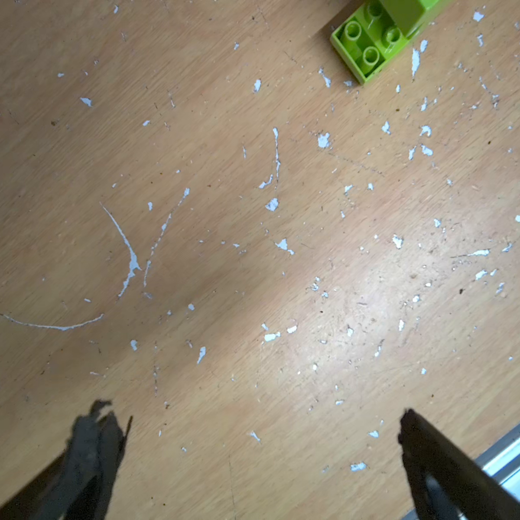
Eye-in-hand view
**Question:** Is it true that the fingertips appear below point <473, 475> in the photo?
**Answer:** No.

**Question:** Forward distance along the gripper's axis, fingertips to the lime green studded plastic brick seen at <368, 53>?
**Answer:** Still 0.134 m.

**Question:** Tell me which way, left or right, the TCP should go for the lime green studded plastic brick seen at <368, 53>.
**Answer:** Going by the photo, right.

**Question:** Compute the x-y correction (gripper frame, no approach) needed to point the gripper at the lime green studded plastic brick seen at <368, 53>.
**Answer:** Move 0.063 m to the right and 0.113 m up.

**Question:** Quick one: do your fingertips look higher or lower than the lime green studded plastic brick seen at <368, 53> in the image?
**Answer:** In the image, the fingertips appear lower than the lime green studded plastic brick seen at <368, 53>.

